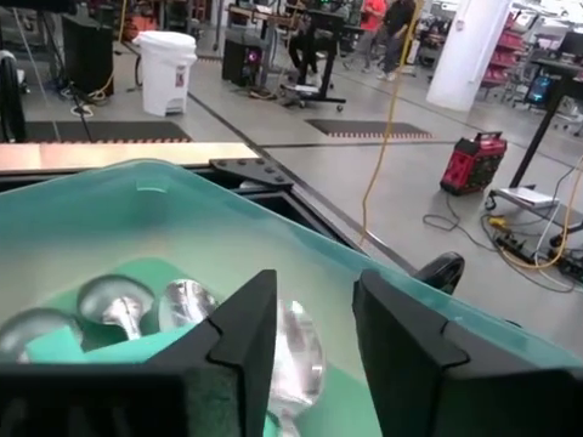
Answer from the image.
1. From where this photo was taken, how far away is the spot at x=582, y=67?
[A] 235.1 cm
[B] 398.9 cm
A
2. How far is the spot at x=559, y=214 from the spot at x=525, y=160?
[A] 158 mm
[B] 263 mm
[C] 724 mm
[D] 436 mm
D
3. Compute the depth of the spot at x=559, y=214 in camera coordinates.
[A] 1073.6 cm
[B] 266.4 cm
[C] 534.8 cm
B
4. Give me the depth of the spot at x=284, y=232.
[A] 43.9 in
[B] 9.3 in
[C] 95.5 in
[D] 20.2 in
B
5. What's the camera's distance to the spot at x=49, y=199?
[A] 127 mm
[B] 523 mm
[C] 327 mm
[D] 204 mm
D
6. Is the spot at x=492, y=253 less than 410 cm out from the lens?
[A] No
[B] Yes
B
